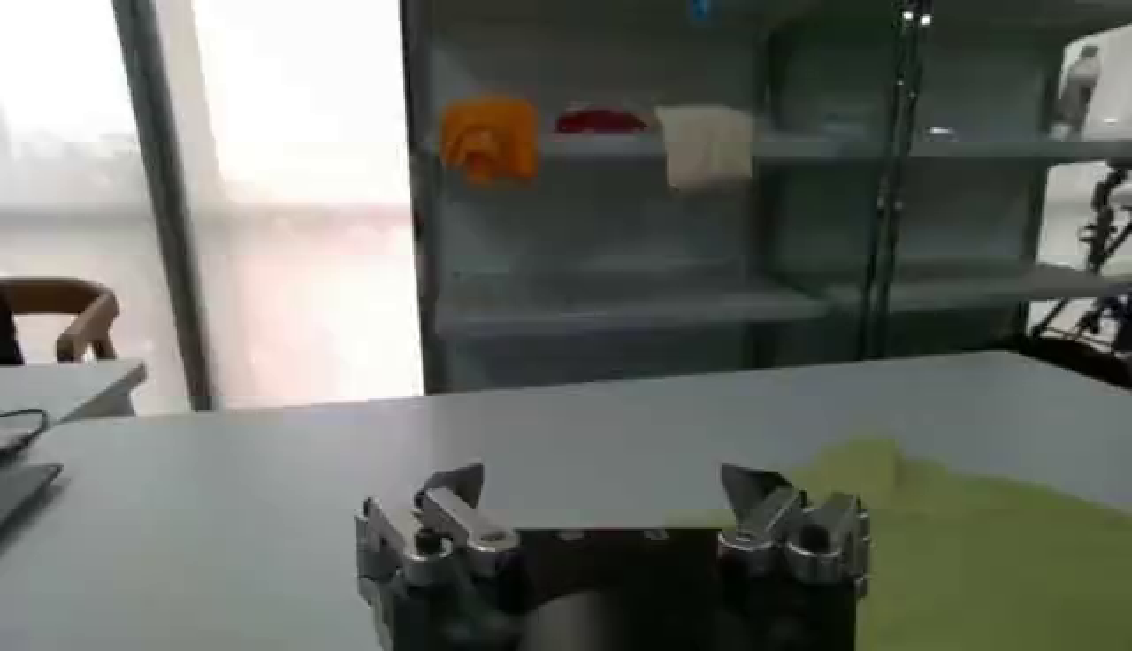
Say which is more distant from the camera: the cloth at column 489, row 130 or the green fabric.
=> The cloth.
would the cloth at column 489, row 130 be more than 20 in across
=> No.
how far away is the cloth at column 489, row 130 from the green fabric at column 1000, row 556
Answer in inches.
=> Approx. 38.5 in.
